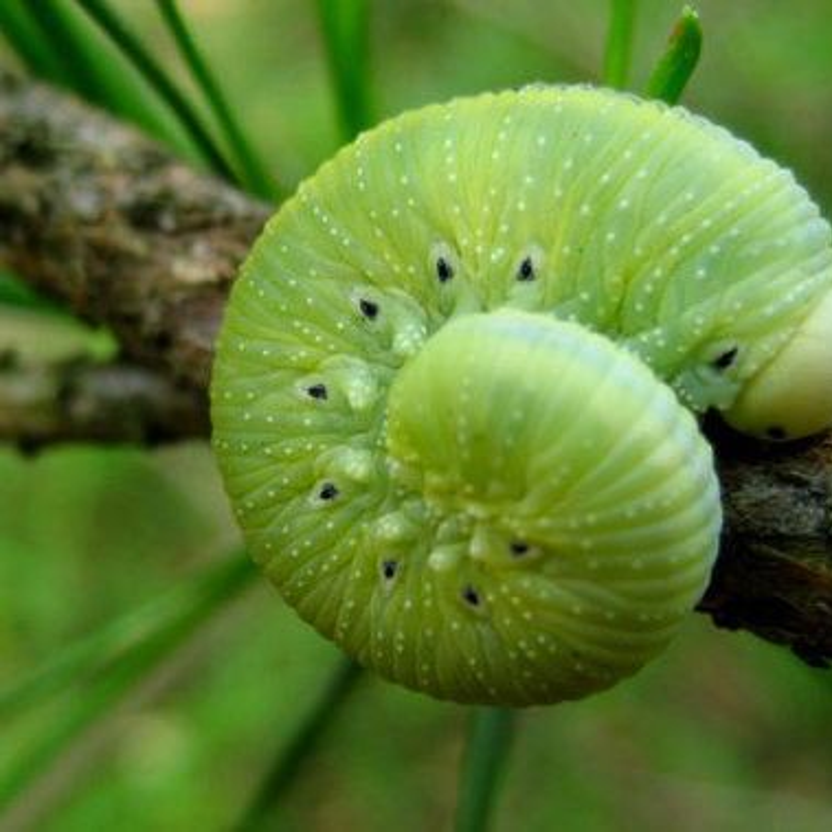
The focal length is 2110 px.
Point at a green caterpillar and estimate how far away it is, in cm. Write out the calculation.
Position in the image: (521, 383)
Edge pixels: (284, 593), (771, 165)
Apparent size = √((771 − 284)² + (593 − 165)²) = 648 px
Actual size ≈ 1.7 cm
Distance = focal length × actual size / apparent size = 2110 × 1.7 / 648 = 5.5 cm
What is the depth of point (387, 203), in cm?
5.6
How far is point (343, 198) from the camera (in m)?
0.057
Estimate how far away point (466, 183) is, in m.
0.056
